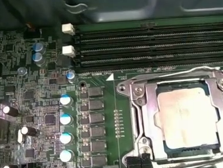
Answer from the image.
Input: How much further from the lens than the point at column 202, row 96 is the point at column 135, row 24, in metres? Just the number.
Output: 0.029
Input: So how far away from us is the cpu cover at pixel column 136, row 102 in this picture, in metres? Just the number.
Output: 0.184
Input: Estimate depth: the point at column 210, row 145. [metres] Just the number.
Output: 0.169
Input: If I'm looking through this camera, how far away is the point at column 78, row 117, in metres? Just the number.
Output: 0.186
